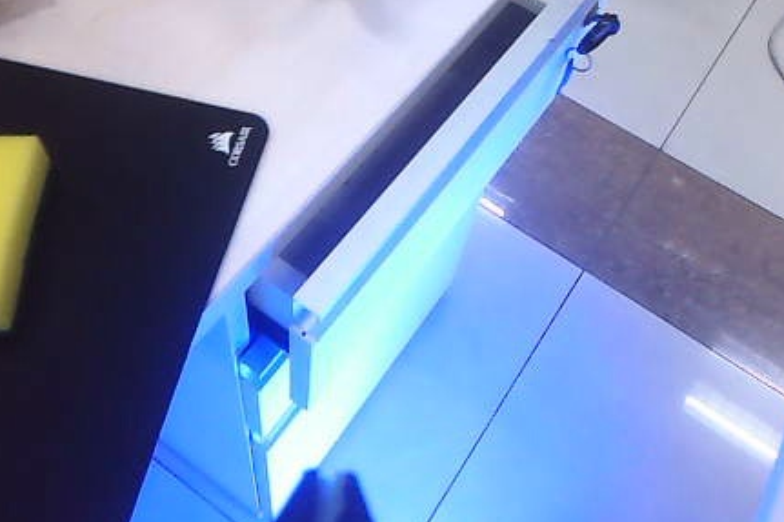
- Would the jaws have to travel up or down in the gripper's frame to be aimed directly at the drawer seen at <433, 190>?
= down
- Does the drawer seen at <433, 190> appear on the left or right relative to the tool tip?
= right
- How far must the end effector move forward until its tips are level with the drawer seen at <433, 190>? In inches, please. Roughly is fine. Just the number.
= 15
